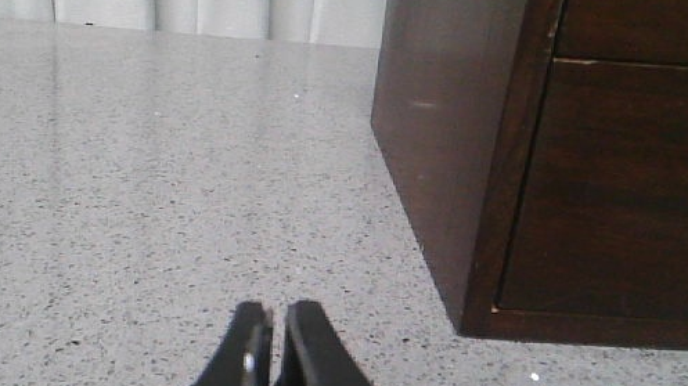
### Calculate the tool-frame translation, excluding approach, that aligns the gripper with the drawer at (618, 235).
12.6 centimetres to the right; 4.5 centimetres down

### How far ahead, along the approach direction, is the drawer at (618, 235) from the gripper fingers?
roughly 12.8 centimetres

